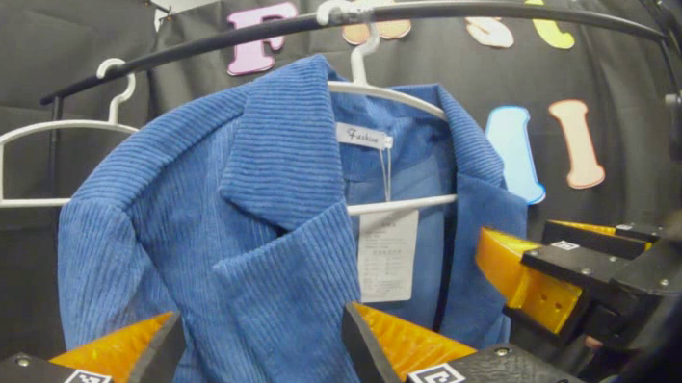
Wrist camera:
Measured point to point, the blue corduroy jacket at x=253, y=261 and pixel x=219, y=189 are 4.4 cm apart.
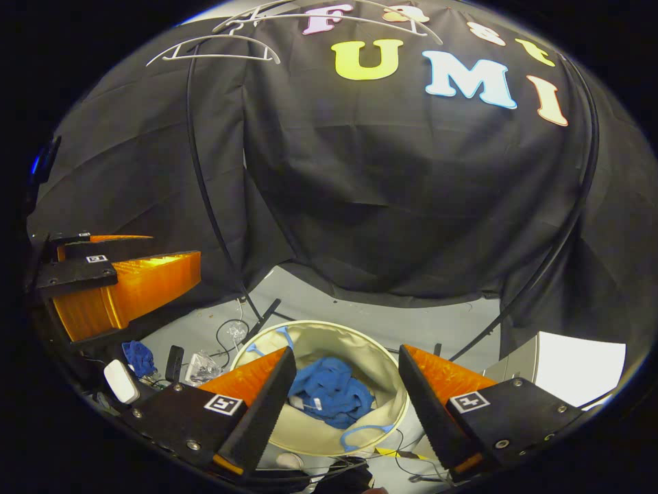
Measured point to point, pixel x=393, y=308 and pixel x=227, y=310 are 86.8 cm apart.
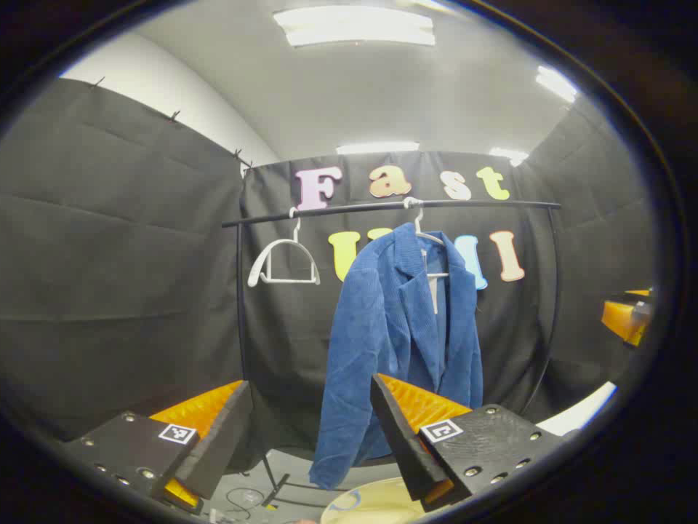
Measured point to point, pixel x=285, y=148 and pixel x=278, y=184 are 192.9 cm apart.
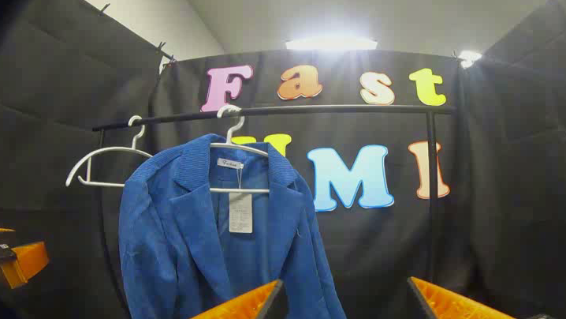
Measured point to point, the blue jacket at x=210, y=249 and the black rail at x=281, y=110 are 33.6 cm apart.
